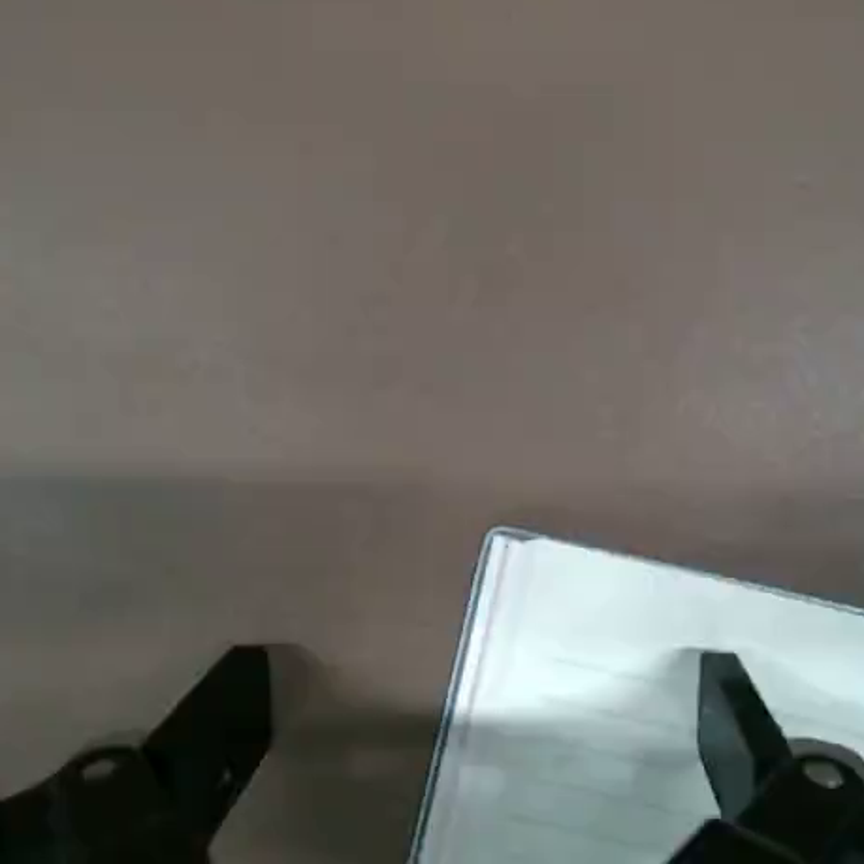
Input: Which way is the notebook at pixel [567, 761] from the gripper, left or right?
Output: right
